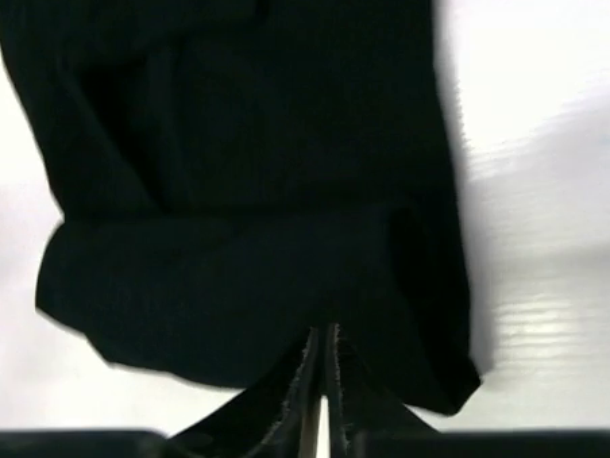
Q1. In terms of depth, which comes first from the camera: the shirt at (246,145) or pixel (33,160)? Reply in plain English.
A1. Comparing how far the shirt at (246,145) and pixel (33,160) are from the camera, the nearer is the shirt at (246,145).

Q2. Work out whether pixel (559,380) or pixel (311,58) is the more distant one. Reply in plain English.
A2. Between pixel (559,380) and pixel (311,58), the greater distance from the camera belongs to pixel (311,58).

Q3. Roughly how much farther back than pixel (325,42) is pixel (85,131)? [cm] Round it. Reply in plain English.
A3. In this image, pixel (85,131) is behind pixel (325,42) by roughly 10 cm.

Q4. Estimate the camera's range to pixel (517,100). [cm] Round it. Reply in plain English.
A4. Pixel (517,100) lies at roughly 19 cm from the camera.

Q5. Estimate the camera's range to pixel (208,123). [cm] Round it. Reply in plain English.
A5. The range from the camera to pixel (208,123) is 27 cm.

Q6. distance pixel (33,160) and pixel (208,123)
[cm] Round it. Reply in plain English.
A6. Between pixel (33,160) and pixel (208,123), the distance is 17 cm.

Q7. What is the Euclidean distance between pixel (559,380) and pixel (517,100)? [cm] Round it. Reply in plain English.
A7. The distance separating pixel (559,380) and pixel (517,100) is roughly 11 cm.

